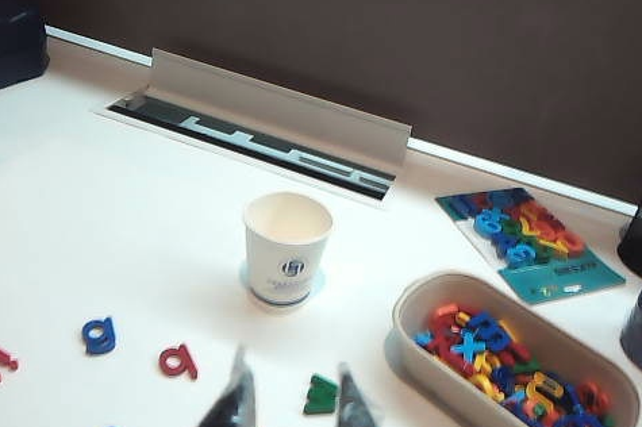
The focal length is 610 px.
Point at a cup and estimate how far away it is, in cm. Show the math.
Location: (289, 226)
Opposite edges: (287, 192), (287, 304)
Size in pixels = 304 - 192 = 112 px
True size ≈ 9.4 cm
Depth = focal length × true size / size in pixels = 610 × 9.4 / 112 = 51.2 cm
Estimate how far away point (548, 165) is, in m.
0.747
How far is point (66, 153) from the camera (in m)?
0.680
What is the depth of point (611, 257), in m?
0.667
